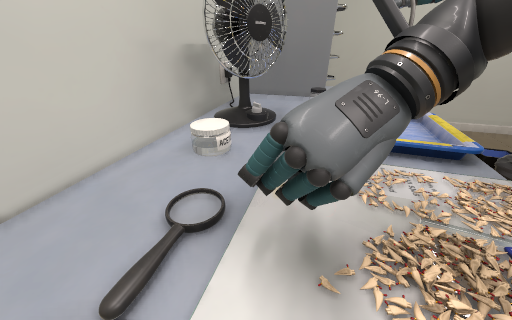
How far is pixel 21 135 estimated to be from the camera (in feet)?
0.991

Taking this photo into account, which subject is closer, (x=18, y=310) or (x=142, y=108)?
(x=18, y=310)

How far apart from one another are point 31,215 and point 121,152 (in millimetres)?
190

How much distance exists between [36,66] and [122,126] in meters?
0.165

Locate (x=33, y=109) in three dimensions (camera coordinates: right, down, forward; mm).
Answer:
(-336, -76, 311)

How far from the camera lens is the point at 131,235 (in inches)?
10.52

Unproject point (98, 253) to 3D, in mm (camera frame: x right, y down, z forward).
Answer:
(-187, 111, 244)

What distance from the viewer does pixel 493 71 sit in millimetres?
2298

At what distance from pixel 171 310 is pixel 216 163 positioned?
274mm

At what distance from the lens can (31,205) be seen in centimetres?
32.4

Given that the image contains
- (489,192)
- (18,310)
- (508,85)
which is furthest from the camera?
(508,85)

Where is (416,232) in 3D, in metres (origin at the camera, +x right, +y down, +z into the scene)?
(0.198, 0.089, 0.253)

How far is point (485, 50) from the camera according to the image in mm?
149

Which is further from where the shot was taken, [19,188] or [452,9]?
[19,188]

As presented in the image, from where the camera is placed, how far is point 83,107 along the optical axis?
14.78 inches

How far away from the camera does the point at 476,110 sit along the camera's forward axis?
2.502 meters

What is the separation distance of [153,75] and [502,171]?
2.380 metres

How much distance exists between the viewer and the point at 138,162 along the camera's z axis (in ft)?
1.434

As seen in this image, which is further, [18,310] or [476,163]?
[476,163]

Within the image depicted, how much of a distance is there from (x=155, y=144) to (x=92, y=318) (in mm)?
393

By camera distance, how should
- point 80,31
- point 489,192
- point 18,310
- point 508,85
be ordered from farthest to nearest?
point 508,85, point 80,31, point 489,192, point 18,310

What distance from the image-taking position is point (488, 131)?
2549mm

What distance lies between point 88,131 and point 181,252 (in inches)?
12.45
